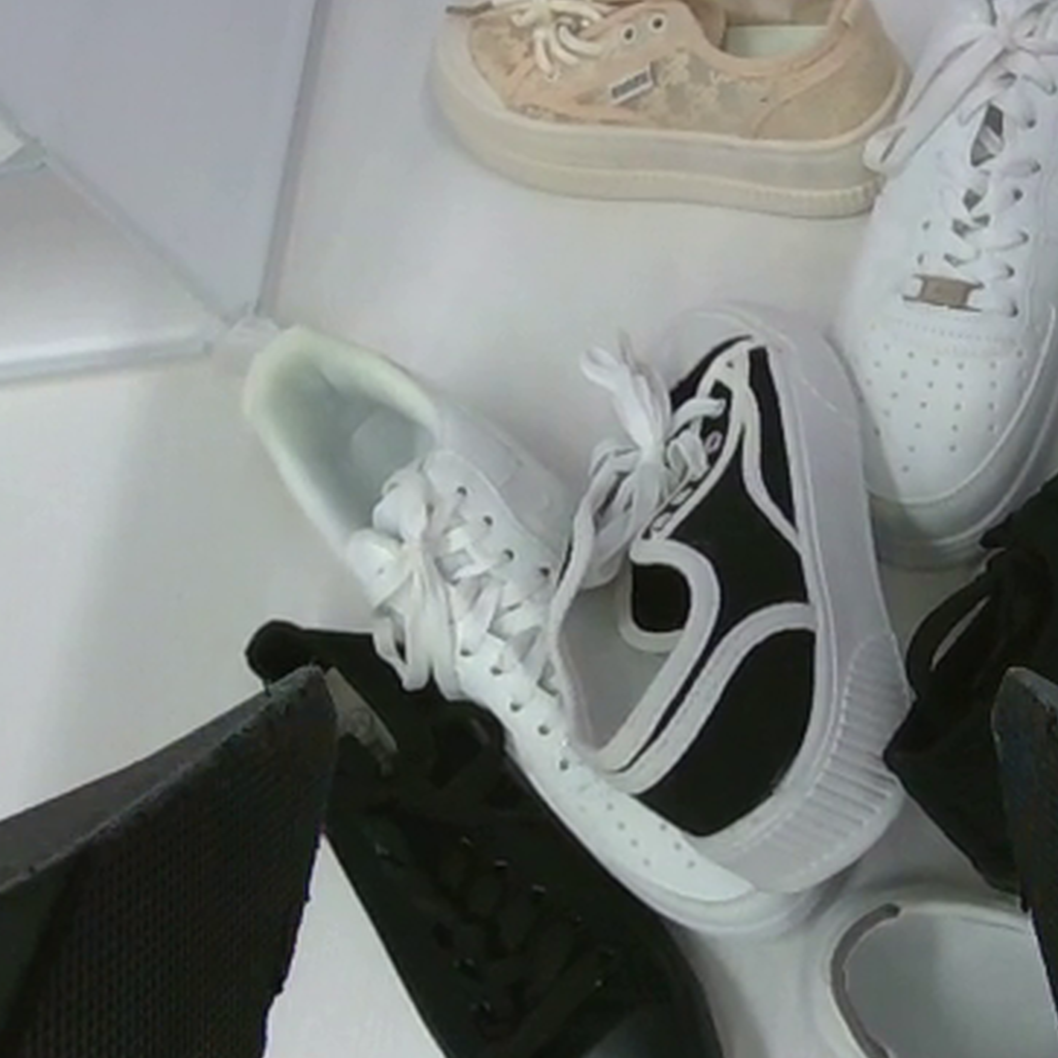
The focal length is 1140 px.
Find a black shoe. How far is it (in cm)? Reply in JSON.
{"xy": [563, 1006], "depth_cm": 37.8}
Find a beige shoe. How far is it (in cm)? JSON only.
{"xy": [718, 88], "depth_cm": 47.8}
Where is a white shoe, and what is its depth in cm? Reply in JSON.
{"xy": [957, 319], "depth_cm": 40.8}
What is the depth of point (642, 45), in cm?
49.2
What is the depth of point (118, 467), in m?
0.577
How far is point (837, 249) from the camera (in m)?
0.514
